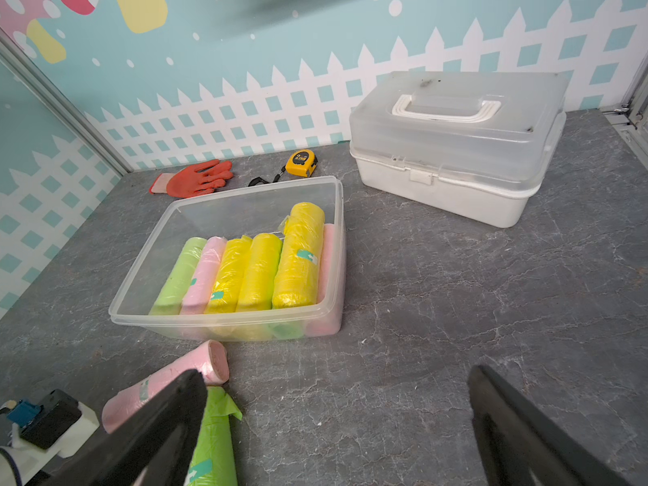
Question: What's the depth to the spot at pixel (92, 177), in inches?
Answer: The depth is 30.4 inches.

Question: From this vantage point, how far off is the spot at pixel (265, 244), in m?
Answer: 0.402 metres or so.

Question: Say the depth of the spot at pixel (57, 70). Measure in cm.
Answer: The spot at pixel (57, 70) sits about 64.5 centimetres away.

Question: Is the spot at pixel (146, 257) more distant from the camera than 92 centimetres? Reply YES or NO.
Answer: NO

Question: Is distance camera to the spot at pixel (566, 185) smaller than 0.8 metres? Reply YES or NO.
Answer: YES

